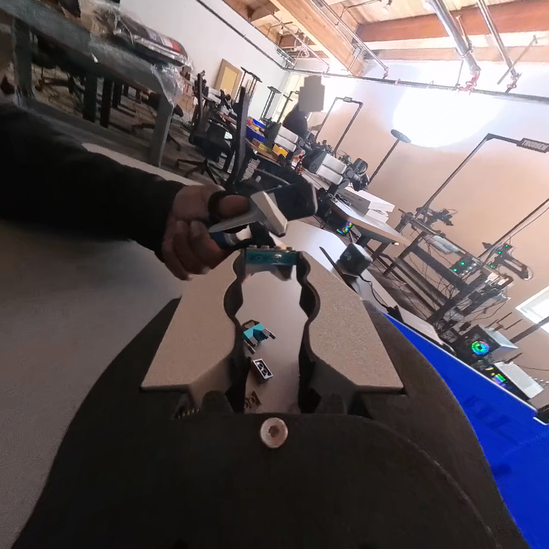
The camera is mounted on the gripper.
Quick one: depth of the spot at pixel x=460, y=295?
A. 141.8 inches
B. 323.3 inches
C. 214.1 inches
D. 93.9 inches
D
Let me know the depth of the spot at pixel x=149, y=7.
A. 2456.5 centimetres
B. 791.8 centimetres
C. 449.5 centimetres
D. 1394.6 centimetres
C
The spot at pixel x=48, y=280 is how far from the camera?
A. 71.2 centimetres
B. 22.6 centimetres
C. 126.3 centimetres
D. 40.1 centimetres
B
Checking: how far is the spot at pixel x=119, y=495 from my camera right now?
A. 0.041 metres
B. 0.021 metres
A
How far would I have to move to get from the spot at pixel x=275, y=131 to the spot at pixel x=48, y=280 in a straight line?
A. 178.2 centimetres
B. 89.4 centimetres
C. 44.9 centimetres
A
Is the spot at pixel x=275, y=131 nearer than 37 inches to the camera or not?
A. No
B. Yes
A
